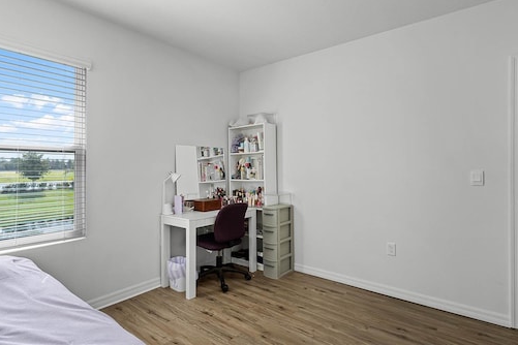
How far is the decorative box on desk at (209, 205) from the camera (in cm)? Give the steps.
Edge pixels: (193, 205), (221, 204)
Physical size ~ 31.9 cm
Size in pixels = sqrt((221 - 193)**2 + (205 - 204)**2) = 28 px
Focal length ~ 300 px
Depth = focal length * physical size / size in pixels = 300 * 31.9 / 28 = 341.8 cm
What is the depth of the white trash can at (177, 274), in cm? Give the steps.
Edge pixels: (176, 256), (176, 292)
Physical size ~ 35.9 cm
Size in pixels = 292 - 256 = 36 px
Depth = focal length * physical size / size in pixels = 300 * 35.9 / 36 = 299.2 cm
